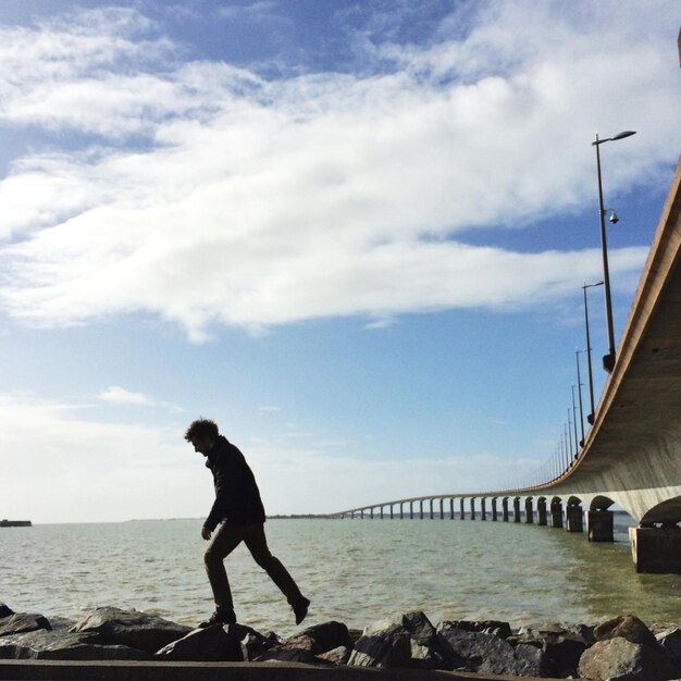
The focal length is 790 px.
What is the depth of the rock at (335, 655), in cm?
709.8
